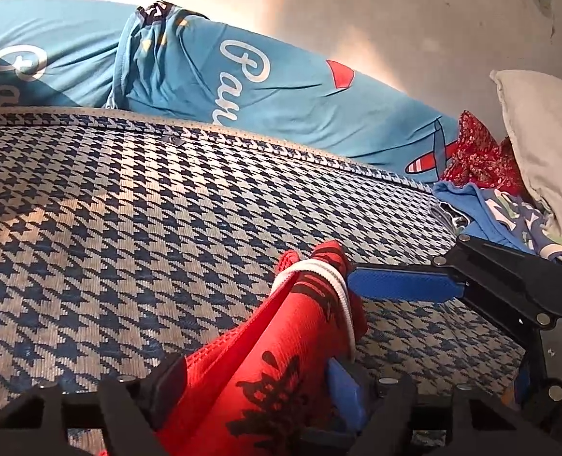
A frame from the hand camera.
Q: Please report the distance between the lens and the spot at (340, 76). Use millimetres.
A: 550
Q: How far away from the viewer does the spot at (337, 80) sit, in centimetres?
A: 54.7
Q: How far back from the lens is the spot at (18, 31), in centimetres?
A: 31.2
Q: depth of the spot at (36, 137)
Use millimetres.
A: 325
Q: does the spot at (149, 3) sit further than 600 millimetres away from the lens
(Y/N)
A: N
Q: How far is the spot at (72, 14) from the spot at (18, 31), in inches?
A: 2.9
